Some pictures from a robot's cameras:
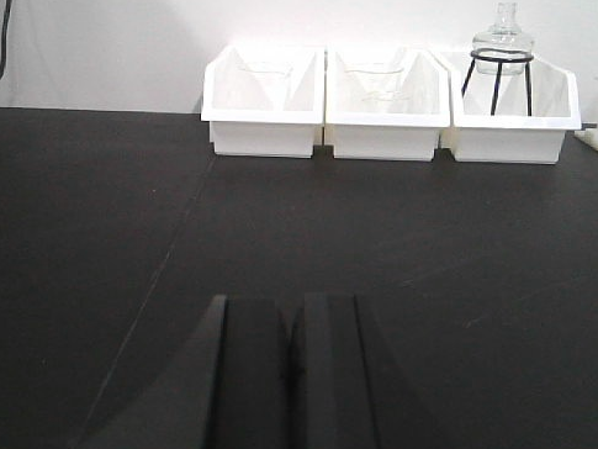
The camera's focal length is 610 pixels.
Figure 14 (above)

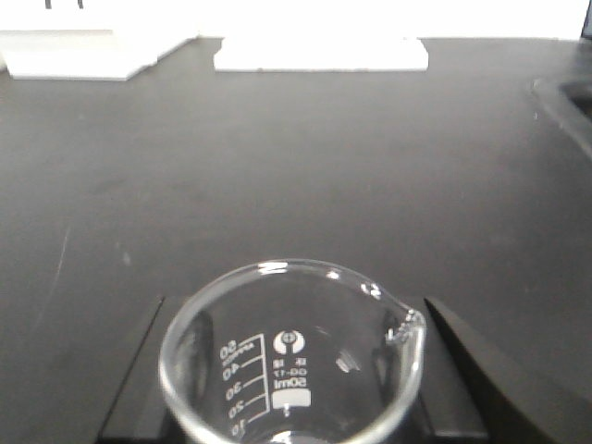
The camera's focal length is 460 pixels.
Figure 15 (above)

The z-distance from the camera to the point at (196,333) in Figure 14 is 0.10m.
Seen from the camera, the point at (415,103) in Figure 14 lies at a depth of 0.85m.
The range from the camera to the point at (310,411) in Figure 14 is 0.08m.
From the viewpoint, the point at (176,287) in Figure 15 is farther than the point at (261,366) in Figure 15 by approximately 0.11m.
